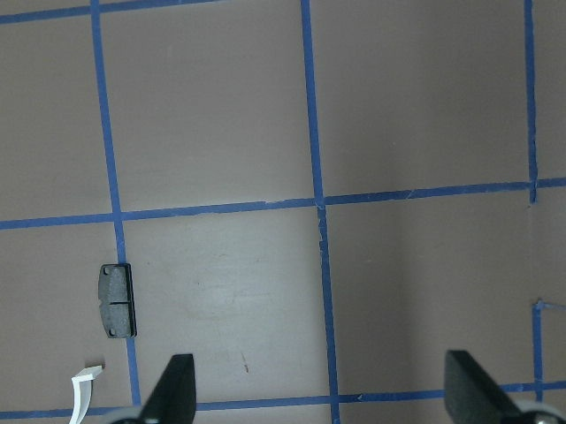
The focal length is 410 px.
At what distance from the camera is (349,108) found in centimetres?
46.6

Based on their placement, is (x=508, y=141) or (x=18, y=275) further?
(x=18, y=275)

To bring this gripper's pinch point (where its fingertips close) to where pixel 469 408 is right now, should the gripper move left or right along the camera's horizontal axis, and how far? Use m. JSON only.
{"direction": "right", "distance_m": 0.044}

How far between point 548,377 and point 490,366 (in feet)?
0.230

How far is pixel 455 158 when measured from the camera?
46.5 cm

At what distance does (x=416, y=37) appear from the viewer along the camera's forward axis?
45.7 cm

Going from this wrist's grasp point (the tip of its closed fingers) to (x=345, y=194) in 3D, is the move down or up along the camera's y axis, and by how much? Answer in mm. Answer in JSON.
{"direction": "up", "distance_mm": 79}

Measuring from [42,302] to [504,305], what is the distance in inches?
21.68

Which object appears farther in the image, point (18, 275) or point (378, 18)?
point (18, 275)

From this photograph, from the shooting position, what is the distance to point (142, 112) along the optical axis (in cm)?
47.5

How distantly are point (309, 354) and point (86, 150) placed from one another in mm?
358

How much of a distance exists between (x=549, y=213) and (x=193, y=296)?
42.3 cm

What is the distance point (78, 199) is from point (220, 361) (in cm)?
25.8

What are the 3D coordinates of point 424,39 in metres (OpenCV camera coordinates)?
(0.156, -0.195, 0.457)

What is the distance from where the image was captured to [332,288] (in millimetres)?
482

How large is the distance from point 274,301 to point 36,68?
389 mm

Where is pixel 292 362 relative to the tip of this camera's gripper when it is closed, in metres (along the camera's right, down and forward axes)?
(-0.004, 0.121, 0.331)

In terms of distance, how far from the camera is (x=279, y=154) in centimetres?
47.3

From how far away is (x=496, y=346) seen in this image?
0.480 m

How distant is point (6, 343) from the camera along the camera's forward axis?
1.649ft

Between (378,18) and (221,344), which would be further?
(221,344)

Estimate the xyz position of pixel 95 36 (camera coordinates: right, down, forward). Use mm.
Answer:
(-218, -204, 470)

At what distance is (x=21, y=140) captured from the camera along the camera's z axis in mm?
482

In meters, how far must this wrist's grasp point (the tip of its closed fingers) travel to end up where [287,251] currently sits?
0.321

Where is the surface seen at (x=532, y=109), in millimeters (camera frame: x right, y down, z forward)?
(277, -116, 458)
